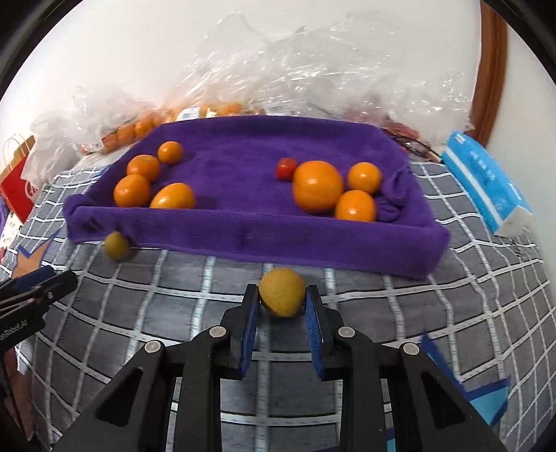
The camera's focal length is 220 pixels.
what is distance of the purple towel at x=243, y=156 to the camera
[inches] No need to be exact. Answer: Approx. 10 in
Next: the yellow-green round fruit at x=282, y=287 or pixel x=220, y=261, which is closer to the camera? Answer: The yellow-green round fruit at x=282, y=287
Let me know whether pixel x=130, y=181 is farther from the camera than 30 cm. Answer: No
